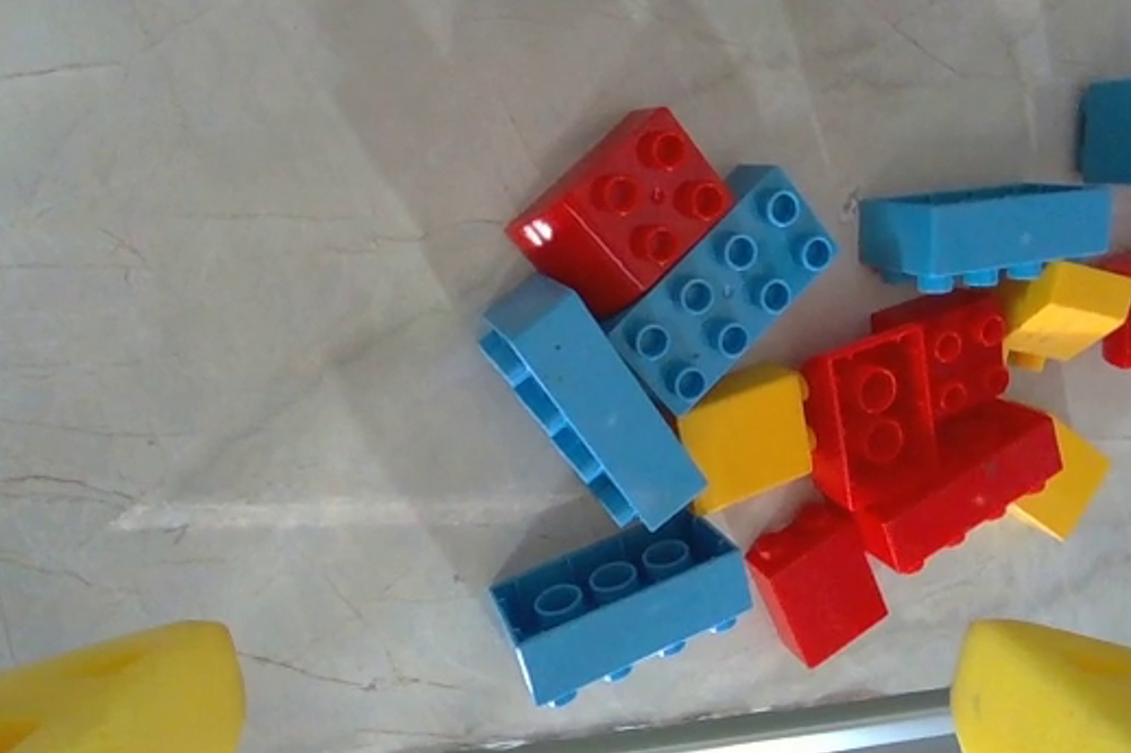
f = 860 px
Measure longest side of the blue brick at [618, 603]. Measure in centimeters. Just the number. 6.3
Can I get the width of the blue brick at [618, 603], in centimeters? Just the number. 3.7
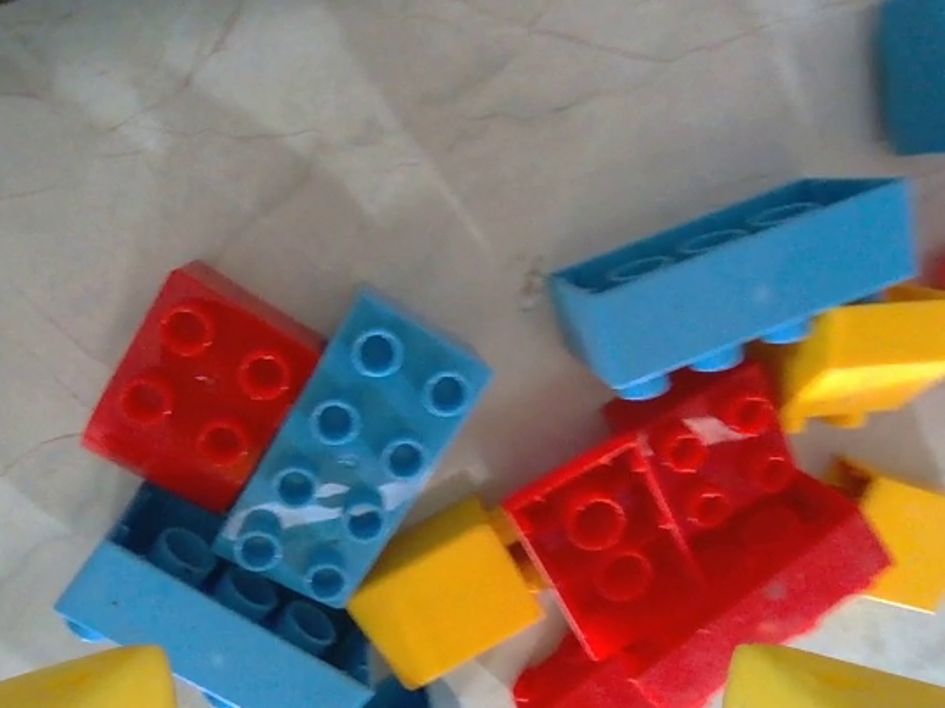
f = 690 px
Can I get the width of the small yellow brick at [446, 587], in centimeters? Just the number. 3.9
